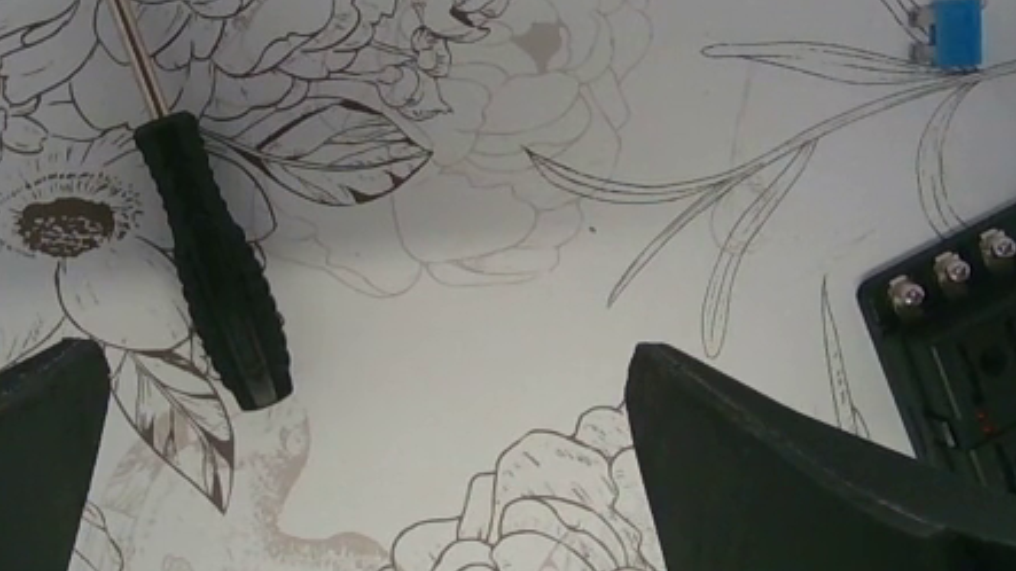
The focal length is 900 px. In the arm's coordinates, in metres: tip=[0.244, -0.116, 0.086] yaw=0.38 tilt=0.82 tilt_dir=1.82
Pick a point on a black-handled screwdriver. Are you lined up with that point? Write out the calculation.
Black-handled screwdriver: at (202, 248)
Spot straight below the gripper: (305, 300)
Offset right in the image ≈ -0.025 m
Offset up in the image ≈ 0.014 m
Image right, in the arm's axes = (cos(yaw), sin(yaw)) = (cos(0.38), sin(0.38)) = (0.929, 0.371)
Image up, in the arm's axes = (-sin(yaw), cos(yaw)) = (-0.371, 0.929)
Move = offset right × image right + offset up × image up = -0.025 × (0.929, 0.371) + 0.014 × (-0.371, 0.929) = (-0.028, 0.004) m
Target = tip + move = (0.244, -0.116) + (-0.028, 0.004) = (0.216, -0.112) m
Distance to move = √((-0.028)² + 0.004²) = 0.028 m
Lined up (within 0.02 m)? 0.028 ≥ 0.02, so no
